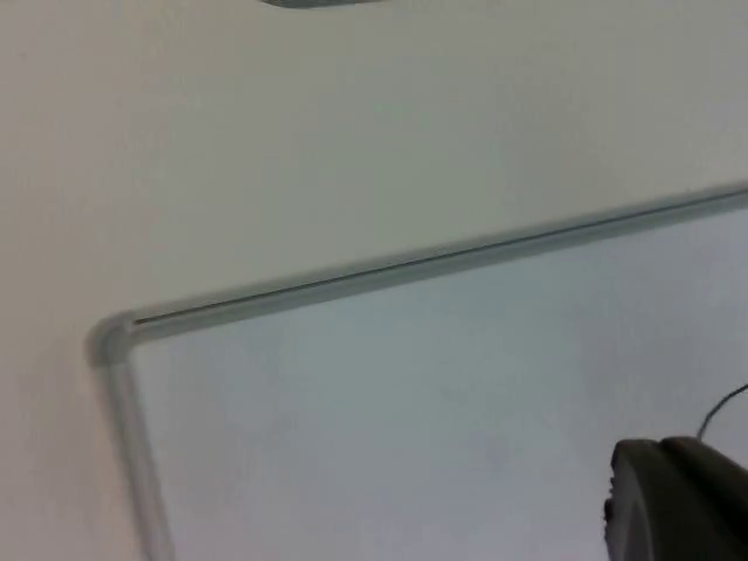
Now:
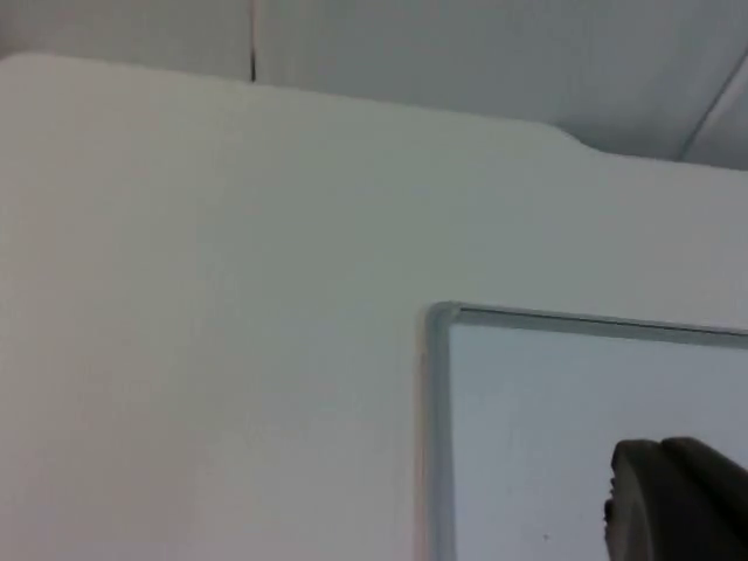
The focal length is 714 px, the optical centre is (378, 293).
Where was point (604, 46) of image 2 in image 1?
out of view
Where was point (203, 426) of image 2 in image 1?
out of view
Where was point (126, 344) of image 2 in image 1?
out of view
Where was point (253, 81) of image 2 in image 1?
out of view
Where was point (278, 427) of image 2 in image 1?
out of view
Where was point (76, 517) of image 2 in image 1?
out of view
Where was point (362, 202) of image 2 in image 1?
out of view
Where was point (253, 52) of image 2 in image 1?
out of view
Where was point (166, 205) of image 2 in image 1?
out of view
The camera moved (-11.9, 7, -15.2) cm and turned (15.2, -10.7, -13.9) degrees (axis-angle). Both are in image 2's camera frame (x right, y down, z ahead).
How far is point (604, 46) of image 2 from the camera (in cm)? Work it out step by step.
Same point in image 1: out of view, so can't triangulate
Depth by eye ≈ 59.8 cm
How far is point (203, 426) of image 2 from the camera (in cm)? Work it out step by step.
Same point in image 1: out of view, so can't triangulate
Depth by eye ≈ 43.1 cm
